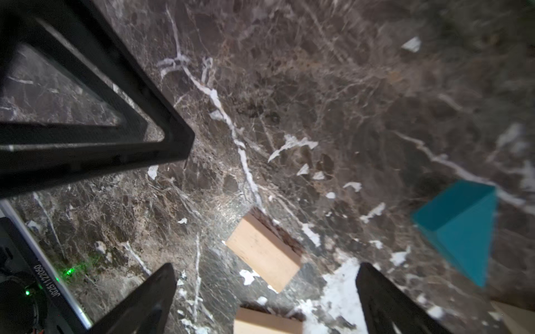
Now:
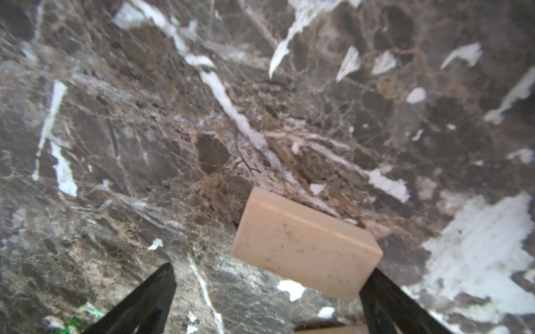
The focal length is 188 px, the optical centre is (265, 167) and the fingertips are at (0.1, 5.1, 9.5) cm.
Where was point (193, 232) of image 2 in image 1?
[205, 222]
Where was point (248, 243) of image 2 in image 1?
[235, 239]
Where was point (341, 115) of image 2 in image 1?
[295, 191]
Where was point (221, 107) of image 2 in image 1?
[242, 166]
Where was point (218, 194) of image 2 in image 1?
[226, 206]
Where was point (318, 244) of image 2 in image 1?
[269, 251]
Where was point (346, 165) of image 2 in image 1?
[292, 216]
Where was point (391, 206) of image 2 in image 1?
[310, 246]
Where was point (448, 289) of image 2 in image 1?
[333, 310]
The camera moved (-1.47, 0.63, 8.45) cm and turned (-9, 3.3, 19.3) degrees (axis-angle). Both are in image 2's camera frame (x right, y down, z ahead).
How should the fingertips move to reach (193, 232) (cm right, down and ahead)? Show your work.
Match in image 1: (205, 222)
Lens distortion: small, but non-square pixels can throw off triangulation
Depth by eye ≈ 10.2 cm
Right of the camera ≈ -3.9 cm
Down from the camera ≈ 3.3 cm
From the fingertips = (right, down, depth) − fingertips = (-3.9, 3.3, 10.2) − (0.1, 5.1, 9.5) = (-4.0, -1.8, 0.7) cm
If I closed now, would that point be between the fingertips? maybe
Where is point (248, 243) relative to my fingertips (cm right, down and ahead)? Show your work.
Match in image 1: (235, 239)
Lens distortion: small, but non-square pixels can throw off triangulation
Depth by eye ≈ 8.2 cm
Right of the camera ≈ -0.8 cm
Down from the camera ≈ 3.1 cm
From the fingertips = (right, down, depth) − fingertips = (-0.8, 3.1, 8.2) − (0.1, 5.1, 9.5) = (-0.9, -2.0, -1.3) cm
If I closed now, would that point be between the fingertips? no
